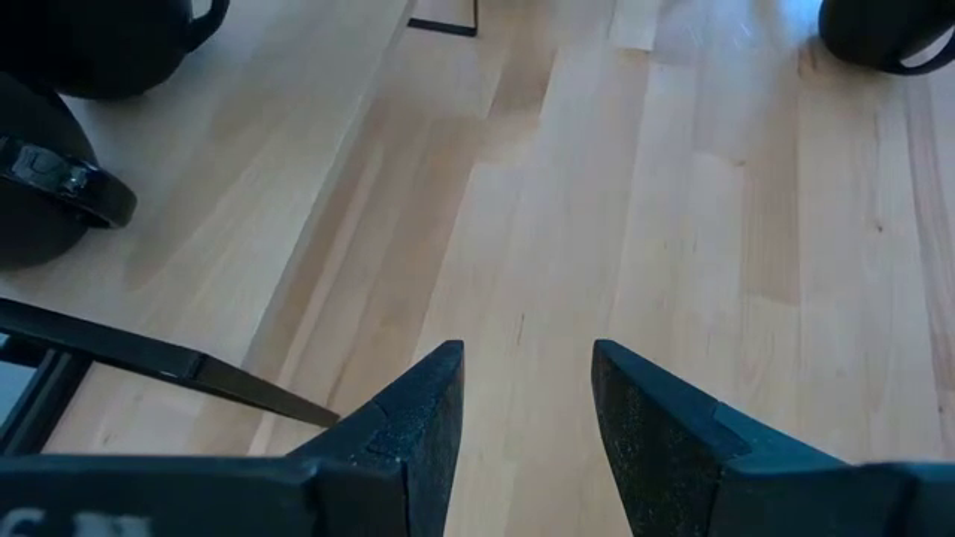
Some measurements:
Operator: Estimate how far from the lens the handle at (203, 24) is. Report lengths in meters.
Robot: 0.257 meters
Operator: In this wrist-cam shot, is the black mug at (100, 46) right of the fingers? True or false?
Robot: false
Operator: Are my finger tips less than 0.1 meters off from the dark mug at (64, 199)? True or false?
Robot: false
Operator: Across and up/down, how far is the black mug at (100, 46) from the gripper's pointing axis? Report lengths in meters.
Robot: left: 0.198 meters, up: 0.080 meters
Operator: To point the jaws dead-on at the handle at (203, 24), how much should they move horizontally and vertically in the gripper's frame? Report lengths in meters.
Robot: left: 0.160 meters, up: 0.094 meters
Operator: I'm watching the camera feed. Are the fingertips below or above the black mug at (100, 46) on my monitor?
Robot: below
